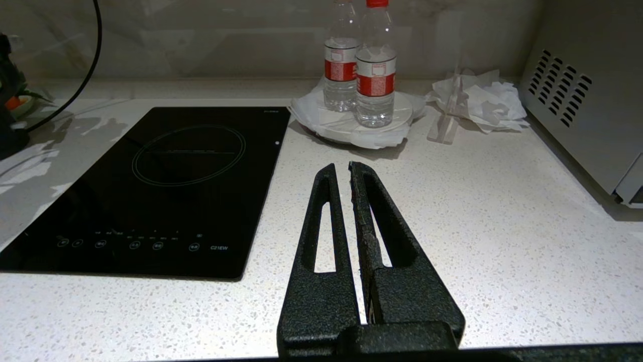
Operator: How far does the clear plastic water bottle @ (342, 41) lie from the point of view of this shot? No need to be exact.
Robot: about 546 millimetres
